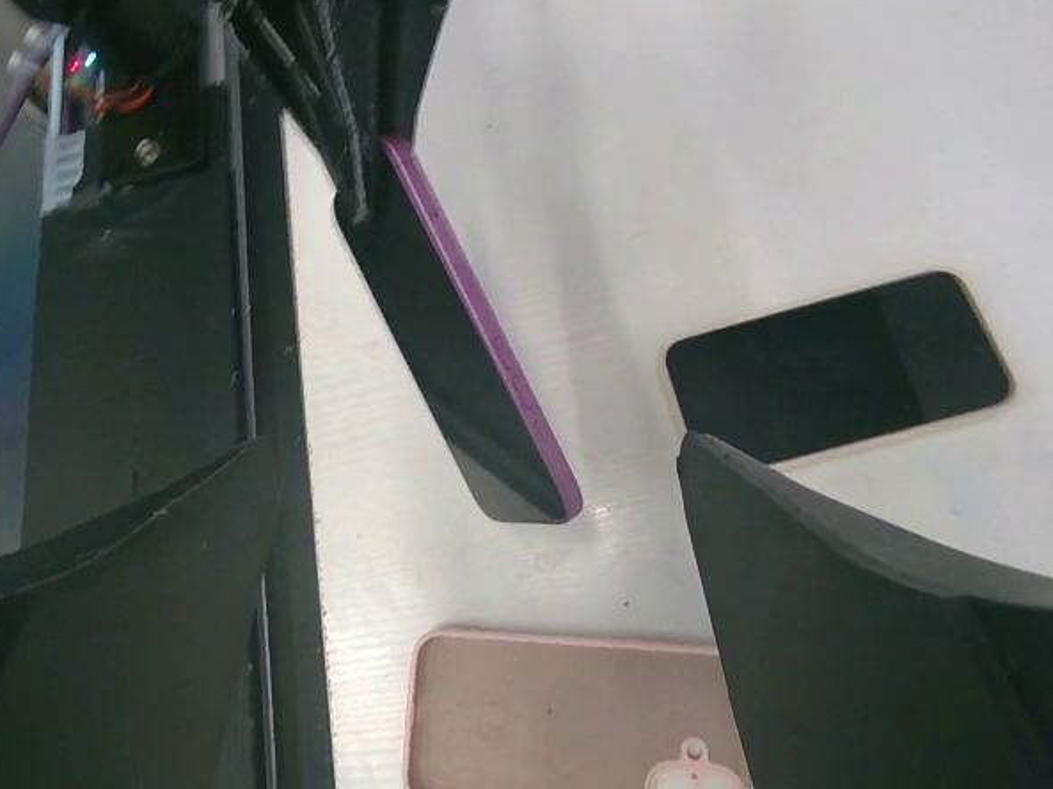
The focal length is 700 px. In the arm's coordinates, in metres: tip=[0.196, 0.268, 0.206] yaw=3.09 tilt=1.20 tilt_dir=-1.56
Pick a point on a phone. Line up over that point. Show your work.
Phone: at (869, 363)
Going straight down, the gripper lands at: (528, 509)
Error right in the image ≈ 0.153 m
Error up in the image ≈ 0.073 m
Image right, in the arm's axes = (cos(yaw), sin(yaw)) = (cos(3.09), sin(3.09)) = (-0.999, 0.052)
Image up, in the arm's axes = (-sin(yaw), cos(yaw)) = (-0.052, -0.999)
Move = error right · image right + error up · image up = 0.153 · (-0.999, 0.052) + 0.073 · (-0.052, -0.999) = (-0.157, -0.065) m
Goal = tip + move = (0.196, 0.268) + (-0.157, -0.065) = (0.039, 0.203) m
Length of the move = √((-0.157)² + (-0.065)²) = 0.170 m
Already lined up (within 0.02 m)? 0.170 ≥ 0.02, so no
